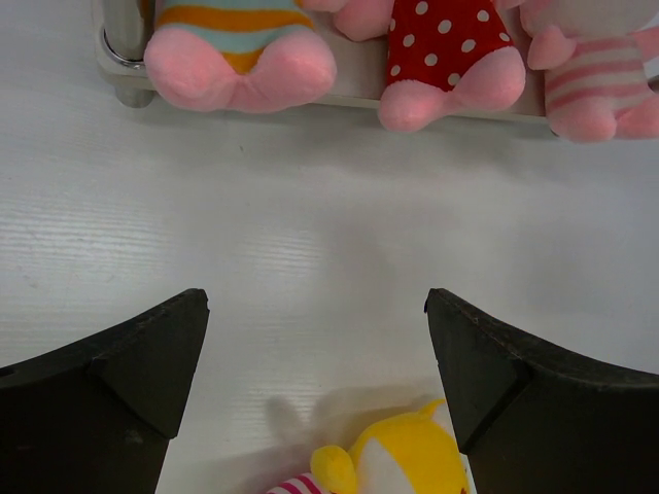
Point [524, 19] is how far from the camera, in inches? 13.3
Check whether the distance from the camera to the pink toys at [239, 56] is below 4 inches. No.
What's the distance from my viewpoint to point [436, 140], in inches? 15.8
distance from camera to point [193, 328], in inches? 5.4
Let me know whether point [143, 383] is farther from the camera than 9 inches. No.
Point [534, 360] and point [411, 130]: which one is nearer to the camera? point [534, 360]
What is the direct line distance between the pink toys at [239, 56] and point [411, 130], in inches? 4.9
